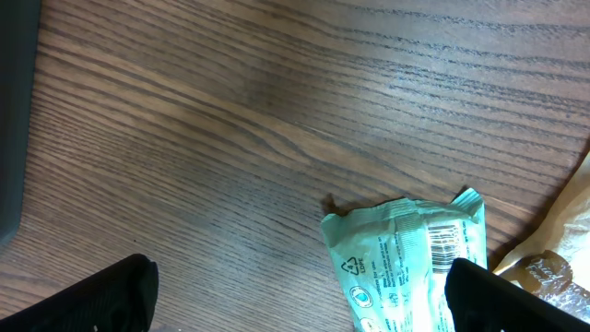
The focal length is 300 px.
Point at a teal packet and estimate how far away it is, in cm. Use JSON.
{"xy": [396, 243], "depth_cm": 14.6}
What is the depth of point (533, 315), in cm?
6.2
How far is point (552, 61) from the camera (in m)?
0.134
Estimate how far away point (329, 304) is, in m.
0.185
